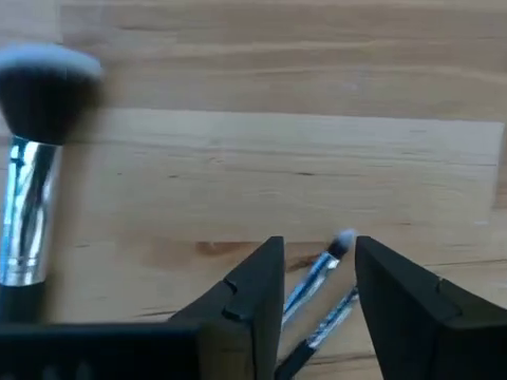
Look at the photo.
- Estimate the left/right move needed to align the gripper with the thick-headed brush near (26,190).
- Left: 9.1 cm.
- please estimate depth for the thick-headed brush near (26,190)
- 10.1 cm.
